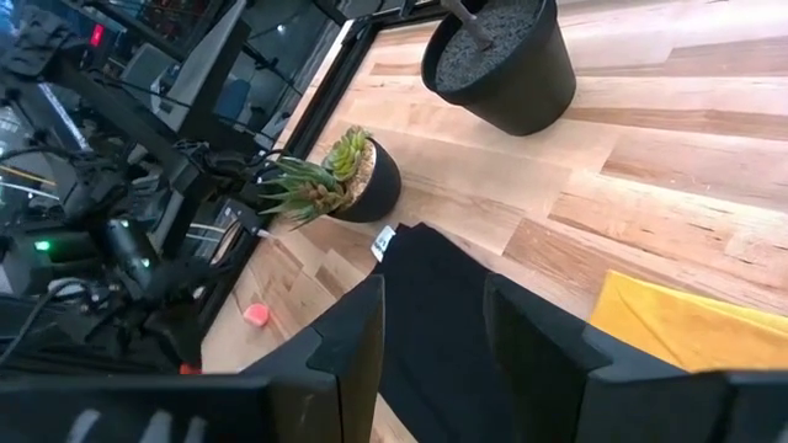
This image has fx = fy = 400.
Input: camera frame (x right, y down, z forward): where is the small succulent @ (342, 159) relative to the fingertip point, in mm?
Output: [-76, -89, 340]
